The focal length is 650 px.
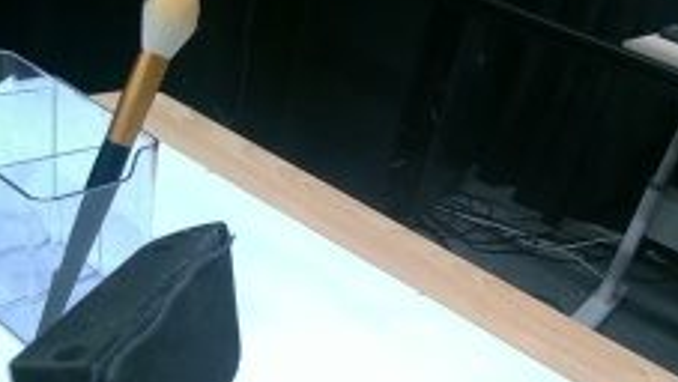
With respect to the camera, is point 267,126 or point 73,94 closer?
point 73,94

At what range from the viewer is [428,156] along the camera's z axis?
169.3cm

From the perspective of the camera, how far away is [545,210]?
2.13m

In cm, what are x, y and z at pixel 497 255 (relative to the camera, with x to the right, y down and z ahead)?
(47.1, 19.1, 187.9)

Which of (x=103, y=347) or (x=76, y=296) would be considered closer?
(x=103, y=347)

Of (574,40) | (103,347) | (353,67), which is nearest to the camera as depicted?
(103,347)

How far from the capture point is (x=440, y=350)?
38.3cm

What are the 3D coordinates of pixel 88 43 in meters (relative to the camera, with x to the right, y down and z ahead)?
(-0.489, -0.292, 1.384)

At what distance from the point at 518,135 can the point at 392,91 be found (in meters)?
0.71

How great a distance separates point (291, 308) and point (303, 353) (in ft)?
0.13

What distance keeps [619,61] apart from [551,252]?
1069 millimetres

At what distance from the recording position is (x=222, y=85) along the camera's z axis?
1.59 metres

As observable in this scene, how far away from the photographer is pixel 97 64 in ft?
4.67

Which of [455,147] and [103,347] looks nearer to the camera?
[103,347]

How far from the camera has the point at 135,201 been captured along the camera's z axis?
322 millimetres

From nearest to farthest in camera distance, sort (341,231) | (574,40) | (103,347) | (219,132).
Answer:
1. (103,347)
2. (341,231)
3. (219,132)
4. (574,40)

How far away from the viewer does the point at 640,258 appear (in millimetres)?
1954

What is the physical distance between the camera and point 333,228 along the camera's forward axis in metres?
0.52

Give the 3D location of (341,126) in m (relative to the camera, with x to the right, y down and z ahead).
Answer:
(0.014, -0.168, 1.740)

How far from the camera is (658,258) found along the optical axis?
195.8 cm

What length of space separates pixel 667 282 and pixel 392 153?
3.290 feet

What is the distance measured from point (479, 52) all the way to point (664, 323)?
0.93 meters

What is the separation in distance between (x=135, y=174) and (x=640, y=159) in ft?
6.40
